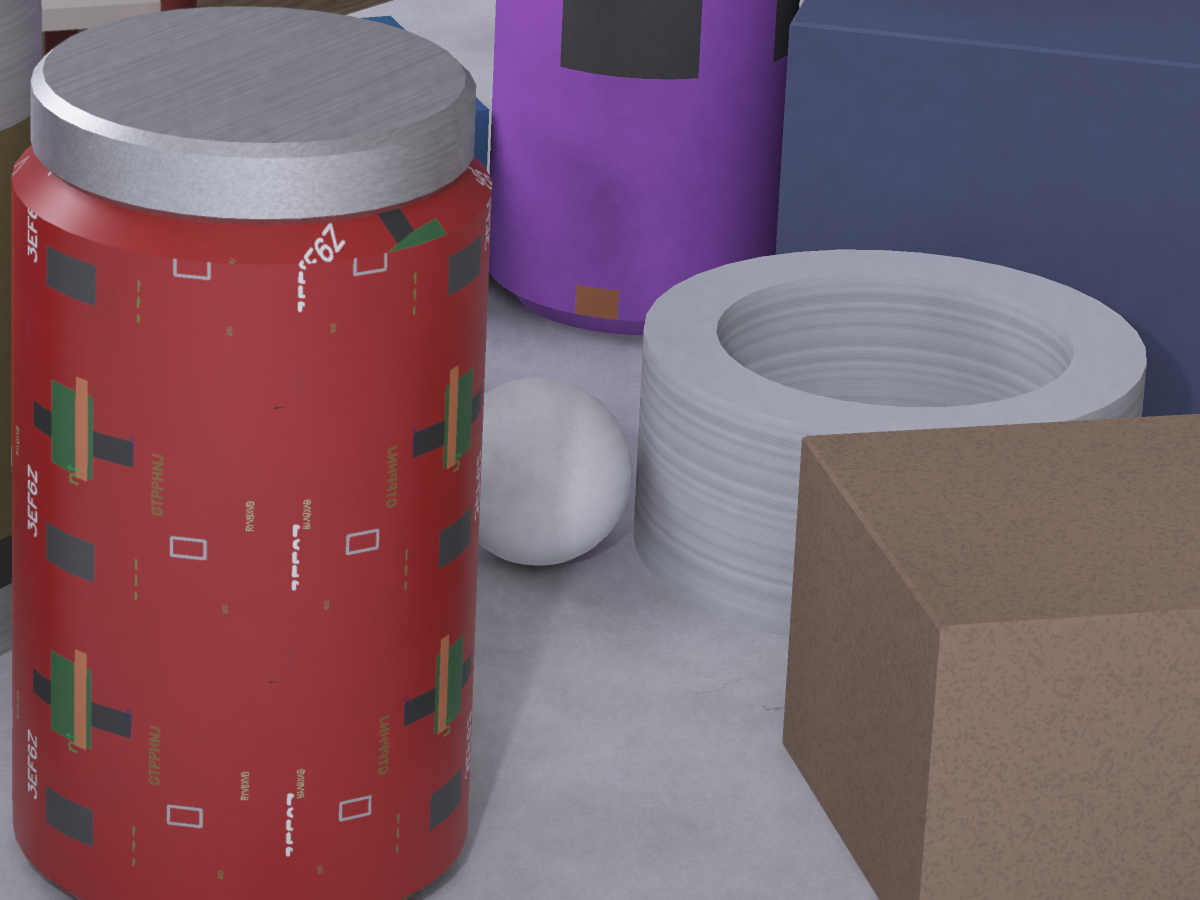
the jar at <246, 457> depth from viewpoint (centimeters) = 87.8
deeper object, point <301, 409> vs the ball at <549, 471> = ball at <549, 471>
point <41, 888> depth estimate (centimeters) = 93.7
point <840, 738> camera distance (centimeters) = 96.4
point <595, 212> range from camera (centimeters) = 118.8
